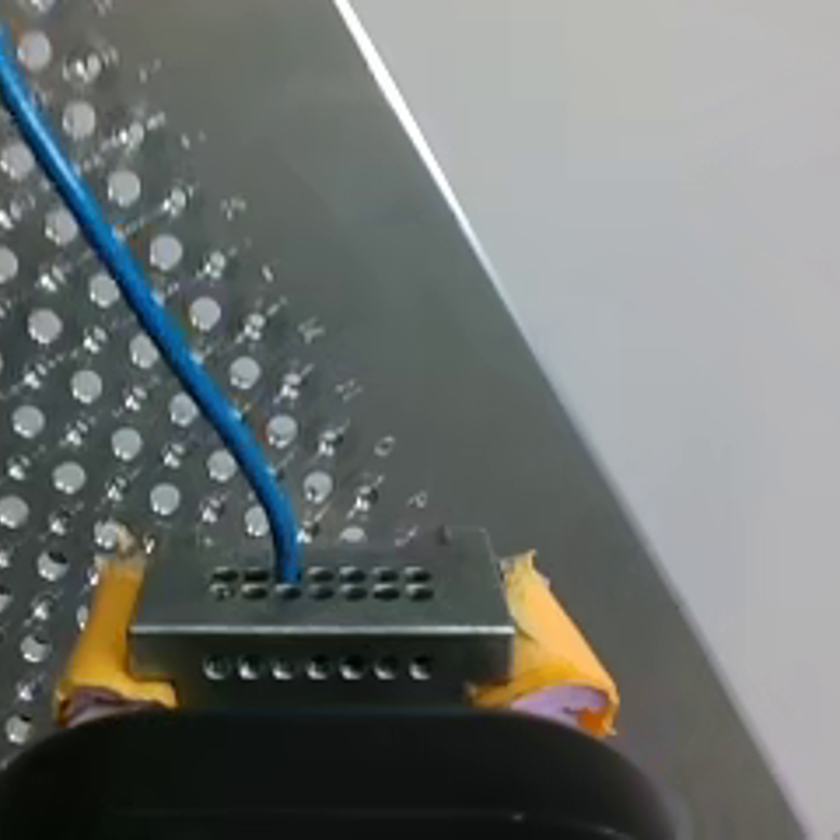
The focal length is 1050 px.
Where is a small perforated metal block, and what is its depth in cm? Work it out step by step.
Position in the image: (386, 631)
Opposite edges: (134, 623), (508, 616)
Size in the image = √((508 − 134)² + (623 − 616)²) = 374 px
Actual size ≈ 3.9 cm
Distance from the camera = focal length × actual size ÷ size in the image = 1050 × 3.9 ÷ 374 = 10.9 cm
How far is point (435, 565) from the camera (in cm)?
11.8
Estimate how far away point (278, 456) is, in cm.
30.2
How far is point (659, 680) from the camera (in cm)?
32.2
